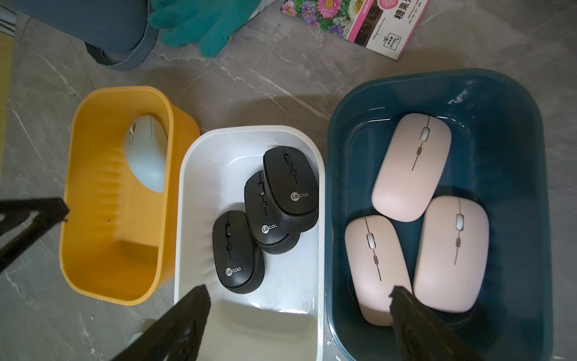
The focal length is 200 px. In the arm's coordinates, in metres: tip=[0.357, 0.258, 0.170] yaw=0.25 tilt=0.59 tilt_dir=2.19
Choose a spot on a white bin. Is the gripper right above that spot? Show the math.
White bin: pixel (267, 324)
Where the gripper would land: (317, 248)
Gap right in the image ~ -0.073 m
Gap up in the image ~ -0.109 m
Image right, in the arm's axes = (cos(yaw), sin(yaw)) = (cos(0.25), sin(0.25)) = (0.969, 0.247)
Image up, in the arm's axes = (-sin(yaw), cos(yaw)) = (-0.247, 0.969)
Move = gap right * image right + gap up * image up = -0.073 * (0.969, 0.247) + (-0.109) * (-0.247, 0.969) = (-0.044, -0.124) m
New position = tip + move = (0.357, 0.258) + (-0.044, -0.124) = (0.313, 0.134) m
Length of the move = sqrt((-0.044)**2 + (-0.124)**2) = 0.132 m
Lined up (within 0.02 m)? 0.132 >= 0.02, so no
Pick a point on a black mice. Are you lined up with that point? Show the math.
Black mice: pixel (239, 260)
Where the gripper would land: (317, 248)
Gap right in the image ~ -0.098 m
Gap up in the image ~ -0.027 m
Image right, in the arm's axes = (cos(yaw), sin(yaw)) = (cos(0.25), sin(0.25)) = (0.969, 0.247)
Image up, in the arm's axes = (-sin(yaw), cos(yaw)) = (-0.247, 0.969)
Move = gap right * image right + gap up * image up = -0.098 * (0.969, 0.247) + (-0.027) * (-0.247, 0.969) = (-0.088, -0.050) m
New position = tip + move = (0.357, 0.258) + (-0.088, -0.050) = (0.269, 0.208) m
Length of the move = sqrt((-0.088)**2 + (-0.050)**2) = 0.101 m
Lined up (within 0.02 m)? 0.101 >= 0.02, so no
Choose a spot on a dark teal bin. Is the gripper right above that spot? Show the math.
Dark teal bin: pixel (493, 172)
Where the gripper would land: (317, 248)
Gap right in the image ~ 0.167 m
Gap up in the image ~ 0.068 m
Image right, in the arm's axes = (cos(yaw), sin(yaw)) = (cos(0.25), sin(0.25)) = (0.969, 0.247)
Image up, in the arm's axes = (-sin(yaw), cos(yaw)) = (-0.247, 0.969)
Move = gap right * image right + gap up * image up = 0.167 * (0.969, 0.247) + 0.068 * (-0.247, 0.969) = (0.145, 0.107) m
New position = tip + move = (0.357, 0.258) + (0.145, 0.107) = (0.502, 0.365) m
Length of the move = sqrt(0.145**2 + 0.107**2) = 0.180 m
Lined up (within 0.02 m)? 0.180 >= 0.02, so no
